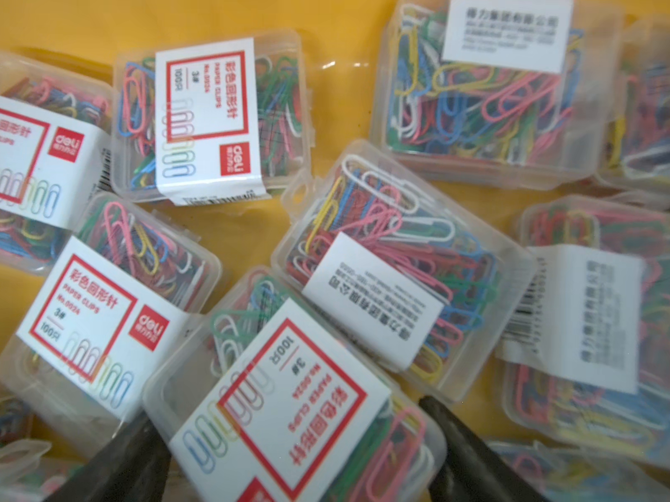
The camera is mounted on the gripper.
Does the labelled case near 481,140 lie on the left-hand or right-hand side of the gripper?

right

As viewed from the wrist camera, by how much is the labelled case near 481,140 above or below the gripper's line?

up: 3.0 in

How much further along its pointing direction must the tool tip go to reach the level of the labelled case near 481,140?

1.4 in

